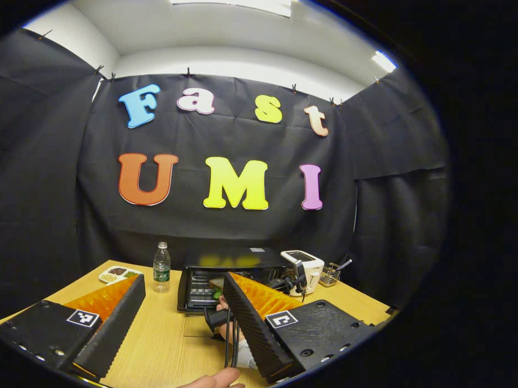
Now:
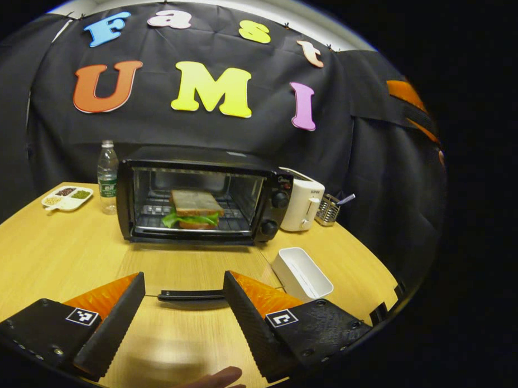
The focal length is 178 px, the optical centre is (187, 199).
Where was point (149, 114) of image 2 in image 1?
[185, 210]
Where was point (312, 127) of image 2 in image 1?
[319, 206]
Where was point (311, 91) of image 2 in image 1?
[318, 169]
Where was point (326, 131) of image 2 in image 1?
[333, 201]
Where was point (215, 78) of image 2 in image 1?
[238, 174]
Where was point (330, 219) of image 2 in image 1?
[332, 281]
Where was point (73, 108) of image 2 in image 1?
[120, 197]
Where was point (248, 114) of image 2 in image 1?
[266, 206]
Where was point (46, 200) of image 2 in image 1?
[102, 277]
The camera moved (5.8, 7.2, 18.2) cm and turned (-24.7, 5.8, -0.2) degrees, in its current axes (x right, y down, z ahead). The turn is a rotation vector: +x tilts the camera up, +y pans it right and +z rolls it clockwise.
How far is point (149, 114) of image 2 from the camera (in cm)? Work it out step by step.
Match in image 1: (185, 210)
Lens distortion: too large to triangulate
Depth ≈ 60.2 cm
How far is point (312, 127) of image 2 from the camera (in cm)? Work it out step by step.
Match in image 1: (319, 206)
Lens distortion: too large to triangulate
Depth ≈ 63.1 cm
